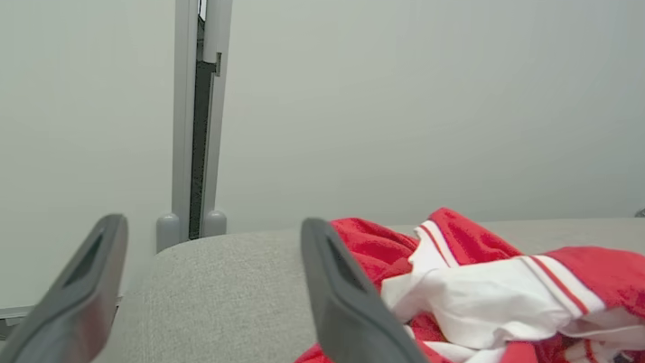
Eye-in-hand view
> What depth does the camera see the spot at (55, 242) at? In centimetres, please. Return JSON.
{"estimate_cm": 62.7}
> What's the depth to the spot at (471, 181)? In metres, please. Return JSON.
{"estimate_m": 0.961}
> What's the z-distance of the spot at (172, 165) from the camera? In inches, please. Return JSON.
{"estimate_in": 26.3}
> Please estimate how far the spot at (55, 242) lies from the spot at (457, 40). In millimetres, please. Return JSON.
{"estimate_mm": 732}
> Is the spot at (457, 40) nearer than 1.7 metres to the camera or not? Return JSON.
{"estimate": true}
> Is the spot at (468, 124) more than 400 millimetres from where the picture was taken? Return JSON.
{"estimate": true}
